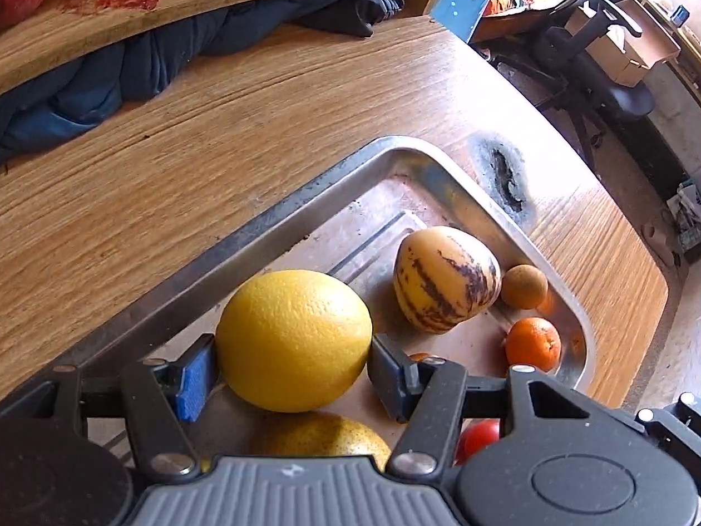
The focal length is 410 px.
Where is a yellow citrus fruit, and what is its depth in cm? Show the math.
Location: (294, 331)
Edges: (219, 323), (365, 358)
Apparent span = sqrt((365 - 219)^2 + (358 - 323)^2) = 150 px
Actual span: about 5.2 cm
Distance from the camera = focal length * actual span / apparent span = 410 * 5.2 / 150 = 14.2 cm
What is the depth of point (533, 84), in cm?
154.2
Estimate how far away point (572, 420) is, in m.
0.063
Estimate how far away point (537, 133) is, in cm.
29.9
